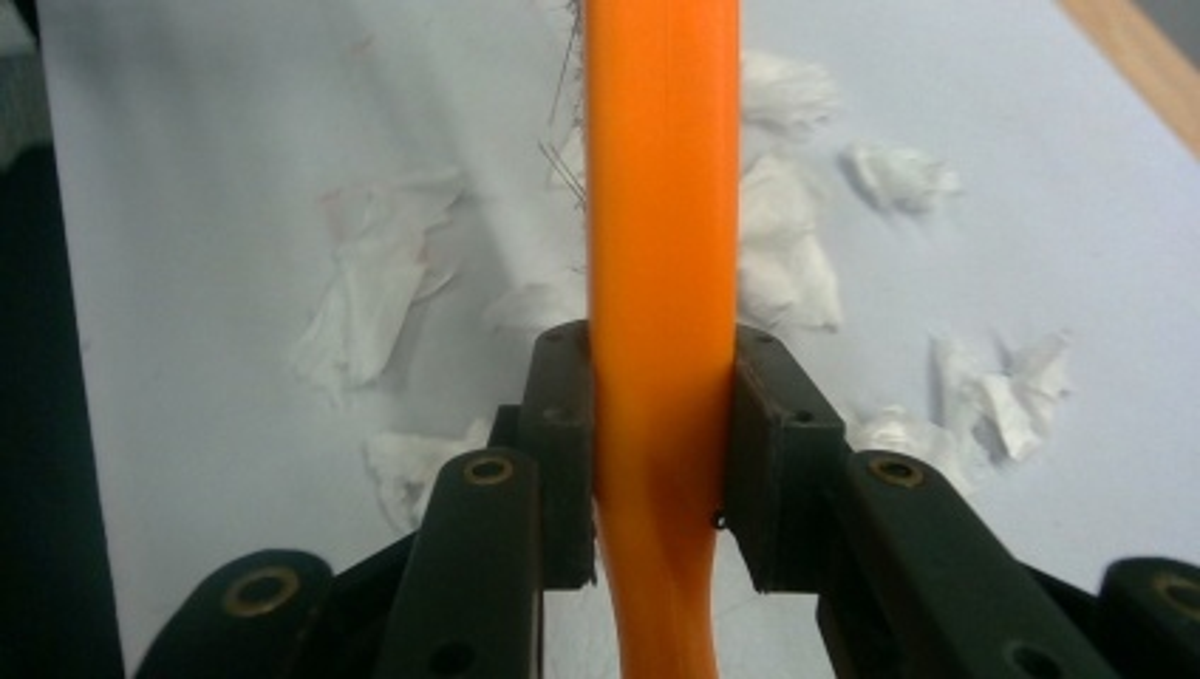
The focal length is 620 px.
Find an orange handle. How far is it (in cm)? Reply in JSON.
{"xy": [660, 43], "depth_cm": 8.1}
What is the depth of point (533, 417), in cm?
7.8
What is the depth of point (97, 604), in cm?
17.2
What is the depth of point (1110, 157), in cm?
30.7
